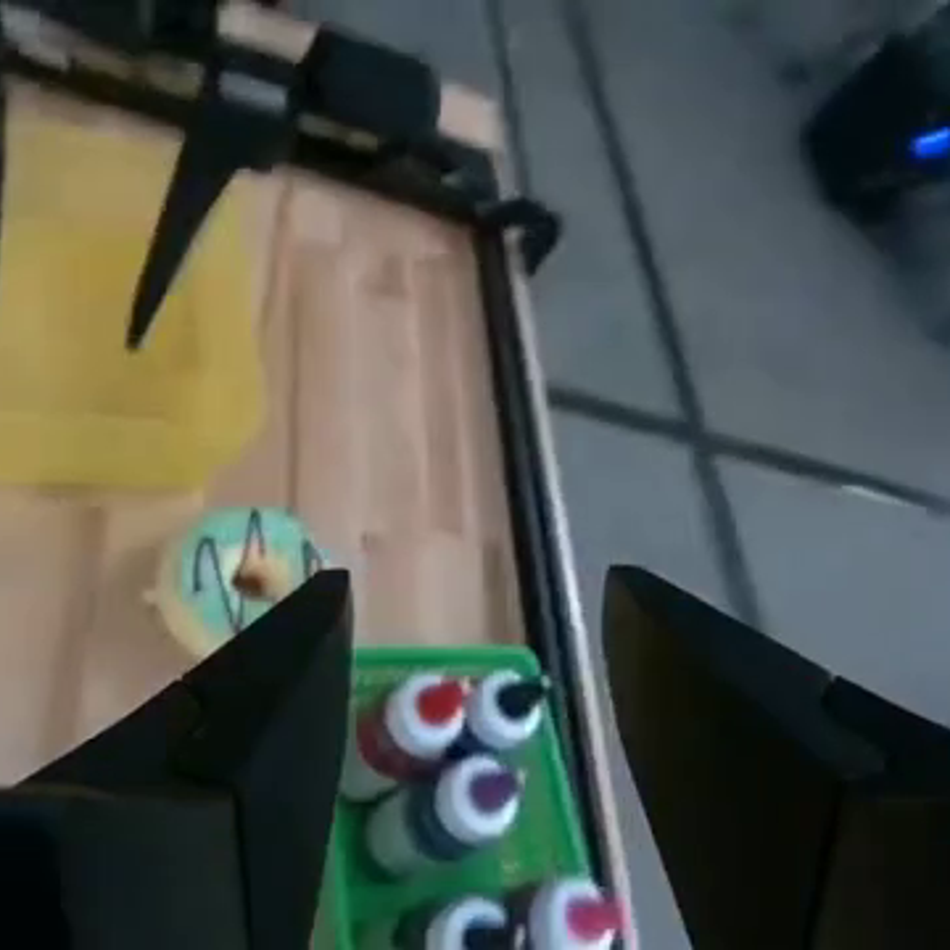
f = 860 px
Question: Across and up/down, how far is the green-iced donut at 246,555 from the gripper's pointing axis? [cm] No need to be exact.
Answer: 9 centimetres to the left; 12 centimetres down

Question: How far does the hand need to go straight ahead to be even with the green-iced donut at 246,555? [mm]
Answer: ~267 millimetres

